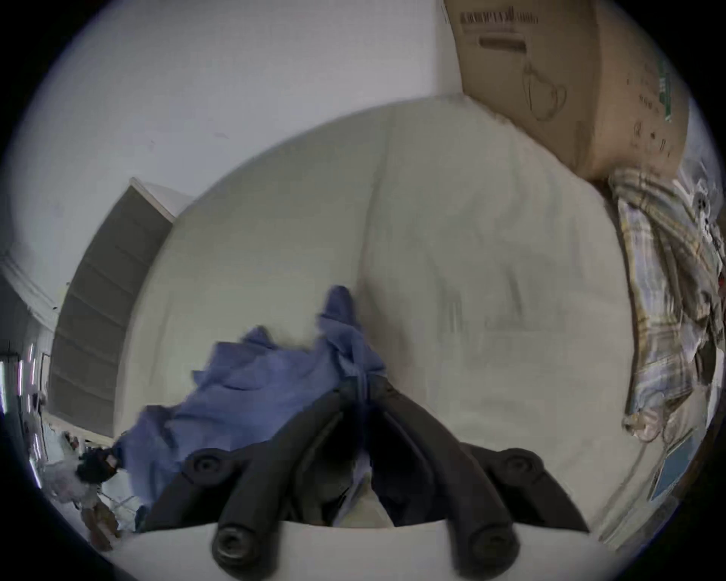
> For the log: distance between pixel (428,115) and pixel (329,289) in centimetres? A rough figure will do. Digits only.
53
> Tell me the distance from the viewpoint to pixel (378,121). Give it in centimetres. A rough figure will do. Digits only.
47
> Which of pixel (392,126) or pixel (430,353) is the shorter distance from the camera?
pixel (430,353)
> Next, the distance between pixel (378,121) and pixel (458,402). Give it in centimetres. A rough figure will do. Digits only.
64
